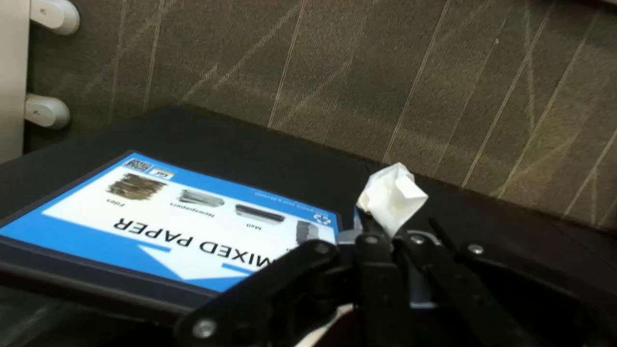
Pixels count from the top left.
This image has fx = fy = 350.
**Compare the spot at (46, 103) with the spot at (24, 244): which one is closer to the camera? Reply in plain English.**
The spot at (24, 244) is closer.

**Which is nearer to us in this shot, the spot at (286, 59) or the tissue near (395, 199)? Reply in plain English.**
Looks like the tissue near (395, 199).

**How far is the sign near (188, 219) away from the tissue near (395, 199)? Report lengths in cm. Reply in plain English.**
25.1 cm

**State how much farther from the camera the spot at (301, 124) is than the sign near (188, 219). Report lengths in cm. Reply in plain English.**
Close to 53.8 cm.

**Please tell me the depth of the spot at (551, 76) as seen from the camera. Report lengths in cm. Reply in plain English.**
It's 84.9 cm away.

**How far from the camera would you say the spot at (496, 91) is? Report lengths in cm. Reply in plain English.**
The camera is 86.0 cm from the spot at (496, 91).

**What's the z-distance of the spot at (86, 34) from the camera? Report lengths in cm. Reply in plain English.**
Roughly 82.3 cm.

